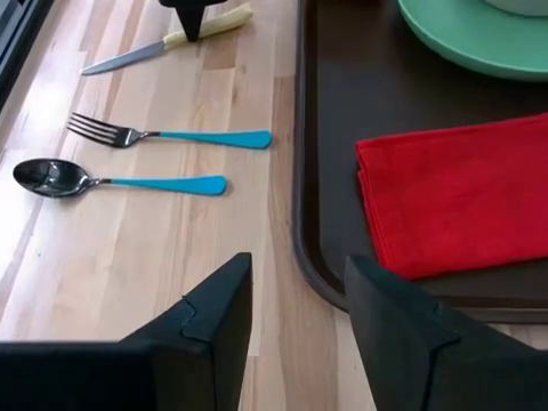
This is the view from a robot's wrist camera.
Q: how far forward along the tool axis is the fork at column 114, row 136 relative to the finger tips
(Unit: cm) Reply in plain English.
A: For the fingertips to be even with the fork at column 114, row 136, the arm must advance 28.0 centimetres.
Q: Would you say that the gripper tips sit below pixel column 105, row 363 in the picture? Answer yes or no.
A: No.
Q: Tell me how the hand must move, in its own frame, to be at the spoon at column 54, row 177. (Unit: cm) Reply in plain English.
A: Measured from the fingertips in the end effector's frame, the spoon at column 54, row 177 lies 21.3 centimetres left, 3.4 centimetres down and 23.5 centimetres forward.
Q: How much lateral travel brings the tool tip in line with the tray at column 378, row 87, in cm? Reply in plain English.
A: Relative to the jaws, the side-to-side position of the tray at column 378, row 87 is 9.3 centimetres right.
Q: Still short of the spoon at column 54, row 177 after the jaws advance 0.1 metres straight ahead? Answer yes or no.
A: yes
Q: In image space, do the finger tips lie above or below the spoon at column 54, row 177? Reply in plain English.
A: In the 2D image, the finger tips are below the spoon at column 54, row 177.
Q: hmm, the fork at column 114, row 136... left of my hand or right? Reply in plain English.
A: With respect to the fingers, the fork at column 114, row 136 is located on the left.
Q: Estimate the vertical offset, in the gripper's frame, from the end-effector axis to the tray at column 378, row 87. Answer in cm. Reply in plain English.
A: In the tool frame, the vertical correction needed to align with the tray at column 378, row 87 is 4.4 centimetres up.
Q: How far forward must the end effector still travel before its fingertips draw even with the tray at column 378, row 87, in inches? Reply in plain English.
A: Only counting the approach direction, the tray at column 378, row 87 is forward of the fingertip plane by 11.1 inches.
